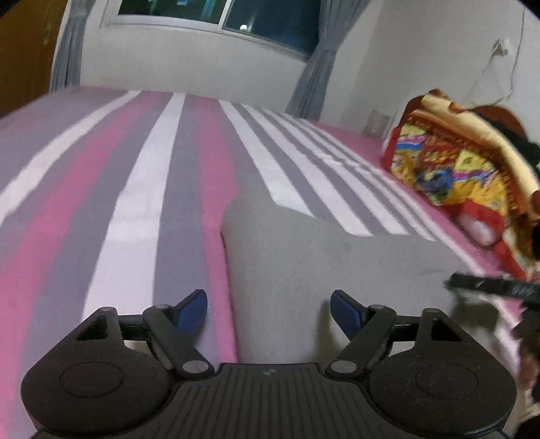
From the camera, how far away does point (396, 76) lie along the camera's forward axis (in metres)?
1.39

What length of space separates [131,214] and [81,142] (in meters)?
0.26

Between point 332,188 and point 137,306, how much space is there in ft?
1.31

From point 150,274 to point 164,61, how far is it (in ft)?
5.91

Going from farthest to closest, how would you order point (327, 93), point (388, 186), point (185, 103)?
point (327, 93) → point (185, 103) → point (388, 186)

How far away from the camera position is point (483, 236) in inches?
20.90

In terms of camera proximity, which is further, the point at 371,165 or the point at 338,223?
the point at 371,165

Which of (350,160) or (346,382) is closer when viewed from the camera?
(346,382)

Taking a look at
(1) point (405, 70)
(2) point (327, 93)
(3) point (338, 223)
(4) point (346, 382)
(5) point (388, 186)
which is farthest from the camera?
(2) point (327, 93)

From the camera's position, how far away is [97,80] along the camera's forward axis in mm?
1193

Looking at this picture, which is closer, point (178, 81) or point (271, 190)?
point (271, 190)

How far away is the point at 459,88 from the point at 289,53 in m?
1.26

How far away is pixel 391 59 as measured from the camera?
1402 mm

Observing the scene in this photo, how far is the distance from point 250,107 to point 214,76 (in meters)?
0.85

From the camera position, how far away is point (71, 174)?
0.849ft

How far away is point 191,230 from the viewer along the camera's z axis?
24.9cm

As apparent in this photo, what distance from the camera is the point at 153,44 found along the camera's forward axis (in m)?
1.20

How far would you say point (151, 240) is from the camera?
22.1 centimetres

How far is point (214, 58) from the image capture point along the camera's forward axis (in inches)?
56.13

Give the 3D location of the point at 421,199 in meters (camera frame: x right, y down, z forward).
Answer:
(0.496, -0.131, 0.697)

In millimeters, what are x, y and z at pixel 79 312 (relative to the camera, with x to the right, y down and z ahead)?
(-135, 53, 139)

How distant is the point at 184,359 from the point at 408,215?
565 millimetres

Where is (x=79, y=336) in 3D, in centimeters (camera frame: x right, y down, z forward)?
(-6.7, 3.4, 6.6)
